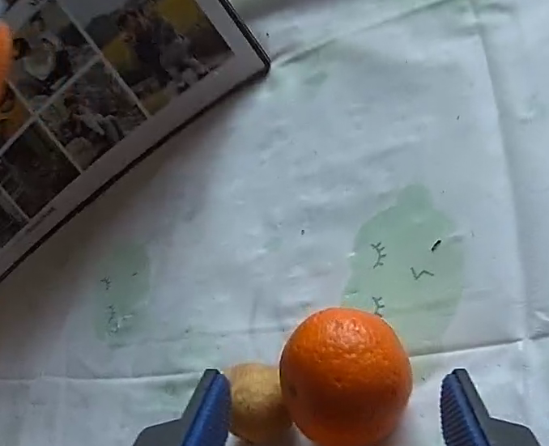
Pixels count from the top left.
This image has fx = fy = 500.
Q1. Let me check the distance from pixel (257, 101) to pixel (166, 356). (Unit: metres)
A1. The segment joining pixel (257, 101) and pixel (166, 356) has a length of 0.150 metres.

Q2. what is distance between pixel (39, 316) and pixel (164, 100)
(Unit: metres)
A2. The straight-line distance between pixel (39, 316) and pixel (164, 100) is 0.161 metres.

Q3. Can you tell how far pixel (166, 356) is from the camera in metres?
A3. Pixel (166, 356) appears at a camera distance of 0.206 metres.

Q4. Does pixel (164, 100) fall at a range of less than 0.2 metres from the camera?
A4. No

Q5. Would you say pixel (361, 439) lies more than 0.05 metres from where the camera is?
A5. Yes

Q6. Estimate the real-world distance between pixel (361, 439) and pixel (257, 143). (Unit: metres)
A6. The segment joining pixel (361, 439) and pixel (257, 143) has a length of 0.167 metres.

